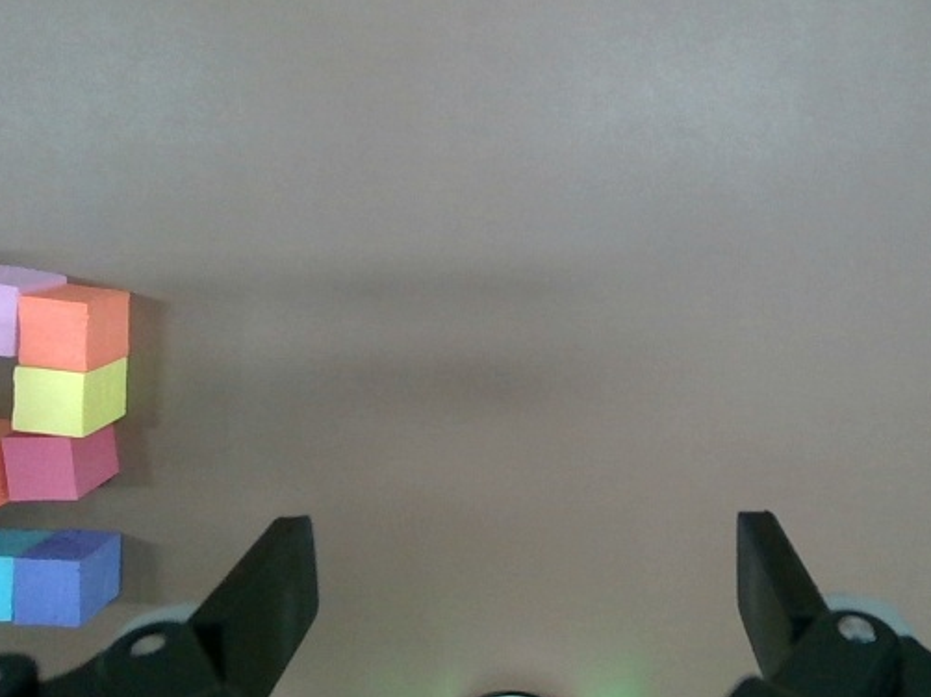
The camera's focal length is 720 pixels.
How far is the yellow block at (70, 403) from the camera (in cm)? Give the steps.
True size: about 5.8 cm
Edges: (68, 371), (72, 436)
Apparent size = sqrt((72 - 68)^2 + (436 - 371)^2) = 65 px
Depth = focal length * true size / apparent size = 720 * 5.8 / 65 = 64.2 cm
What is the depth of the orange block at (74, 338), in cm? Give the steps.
True size: about 7.5 cm
Edges: (74, 286), (74, 369)
Apparent size = 369 - 286 = 83 px
Depth = focal length * true size / apparent size = 720 * 7.5 / 83 = 65.1 cm
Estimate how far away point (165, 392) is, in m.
0.68
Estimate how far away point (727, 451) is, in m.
0.68
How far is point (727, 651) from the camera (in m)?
0.71
